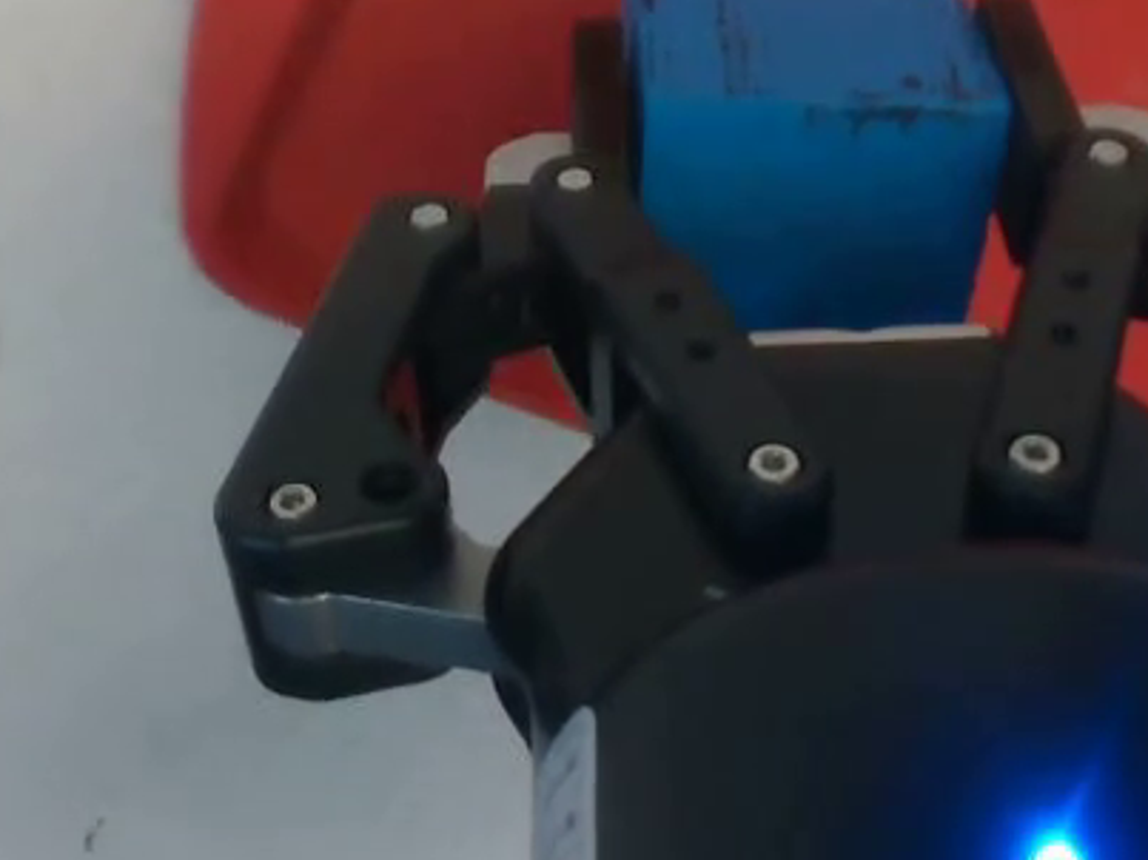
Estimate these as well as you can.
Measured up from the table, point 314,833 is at 0.0 centimeters.
